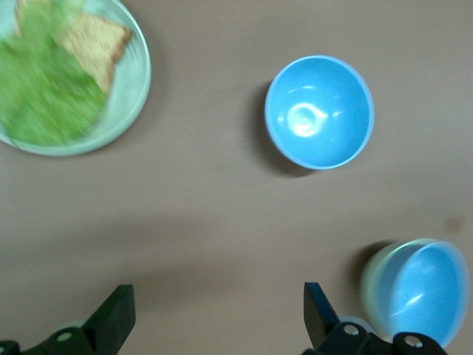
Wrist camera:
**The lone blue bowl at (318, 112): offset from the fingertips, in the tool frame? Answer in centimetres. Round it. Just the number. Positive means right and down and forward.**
+12, -13, +23

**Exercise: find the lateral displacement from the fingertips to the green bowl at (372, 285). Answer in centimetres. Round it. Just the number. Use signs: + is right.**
+18

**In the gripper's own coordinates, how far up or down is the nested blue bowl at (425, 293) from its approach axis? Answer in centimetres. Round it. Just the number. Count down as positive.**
+11

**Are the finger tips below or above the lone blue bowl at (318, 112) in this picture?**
below

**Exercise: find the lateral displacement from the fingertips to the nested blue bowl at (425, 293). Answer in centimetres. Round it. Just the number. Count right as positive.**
+27

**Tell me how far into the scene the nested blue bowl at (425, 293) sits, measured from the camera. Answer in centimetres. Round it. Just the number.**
39

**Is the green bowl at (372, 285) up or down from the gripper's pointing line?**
down

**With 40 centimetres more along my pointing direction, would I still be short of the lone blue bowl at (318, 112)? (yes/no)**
no

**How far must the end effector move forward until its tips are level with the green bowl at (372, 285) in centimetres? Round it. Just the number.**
19

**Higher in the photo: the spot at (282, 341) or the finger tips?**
the finger tips

